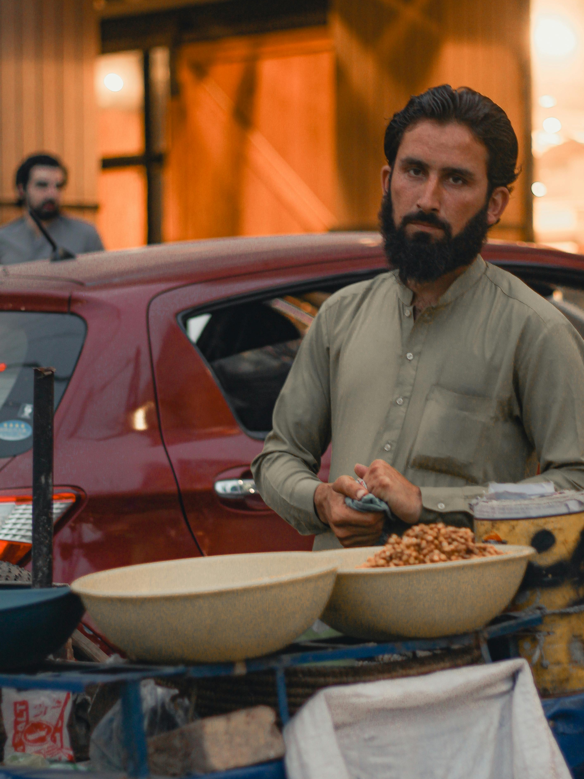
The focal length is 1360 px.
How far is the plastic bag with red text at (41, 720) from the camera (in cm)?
226.8
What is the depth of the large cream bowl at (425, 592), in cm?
200.0
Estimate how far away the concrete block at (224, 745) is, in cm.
186.4
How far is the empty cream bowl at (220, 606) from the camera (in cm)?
181.9
